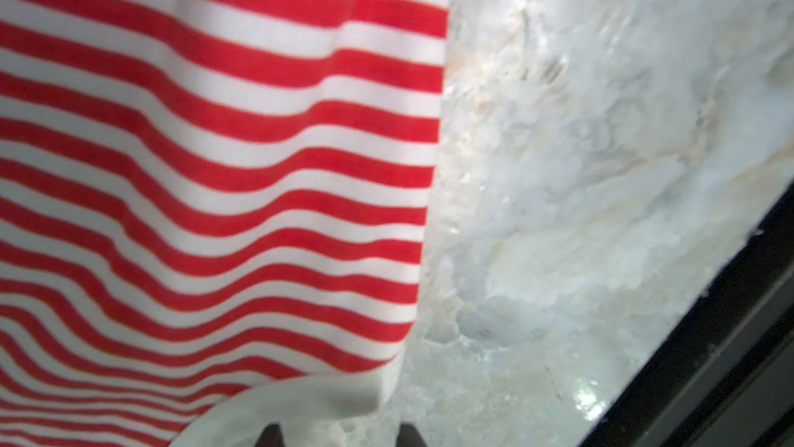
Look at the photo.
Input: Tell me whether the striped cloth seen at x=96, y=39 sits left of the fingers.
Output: yes
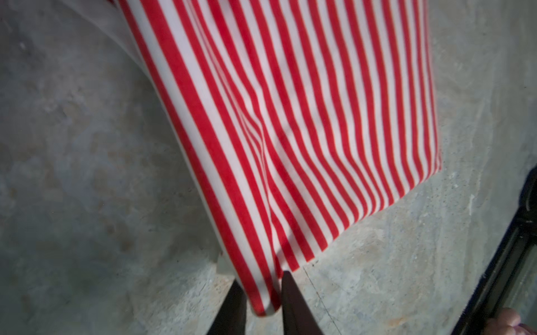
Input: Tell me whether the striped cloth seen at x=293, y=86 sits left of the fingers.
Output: no
